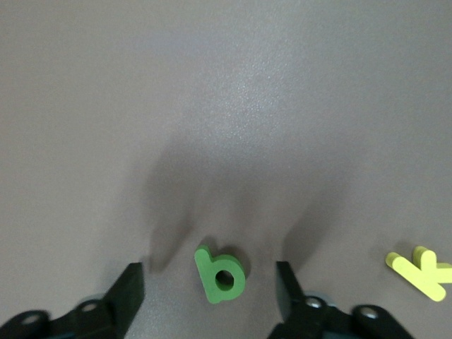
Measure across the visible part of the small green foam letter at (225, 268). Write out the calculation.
Actual size ≈ 2.4 cm
Edges: (200, 277), (240, 264)
Apparent size = √((240 − 200)² + (277 − 264)²) = 42 px
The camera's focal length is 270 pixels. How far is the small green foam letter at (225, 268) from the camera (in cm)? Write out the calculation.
Depth = focal length × actual size ÷ apparent size = 270 × 2.4 ÷ 42 = 15.4 cm
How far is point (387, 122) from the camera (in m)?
0.15
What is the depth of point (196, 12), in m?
0.15
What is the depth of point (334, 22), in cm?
15.0
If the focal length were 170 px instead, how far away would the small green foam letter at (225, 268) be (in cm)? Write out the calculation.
Depth = focal length × actual size ÷ apparent size = 170 × 2.4 ÷ 42 = 9.7 cm
